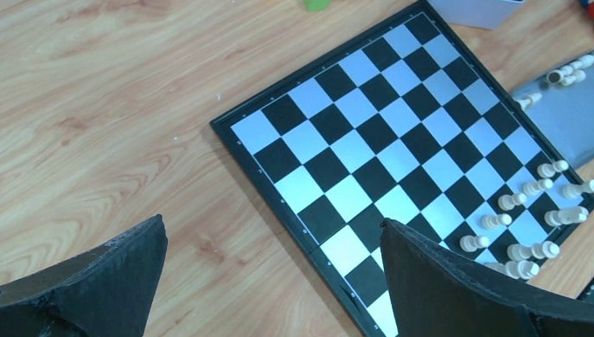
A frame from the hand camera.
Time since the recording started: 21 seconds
Estimate the camera's range to the board at pixel (387, 135). Roughly is fine. -> 404 mm, roughly.
Judging from the image, how far is the board at pixel (387, 135) from the spot at pixel (251, 271)? Roughly is fine. -> Straight line: 199 mm.
Estimate the real-world distance between the spot at pixel (541, 44) and the spot at pixel (584, 119). Roughly is fine. -> Best guess: 116 mm.
How far does the camera sit from the spot at pixel (507, 213)? Roughly is fine. -> That's 408 mm.
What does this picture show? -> A chessboard on a wooden surface with pale chess pieces along one side, seen from above between two dark gripper fingers.
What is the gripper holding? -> Nothing
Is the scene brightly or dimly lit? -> Brightly lit
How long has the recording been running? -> 21 seconds
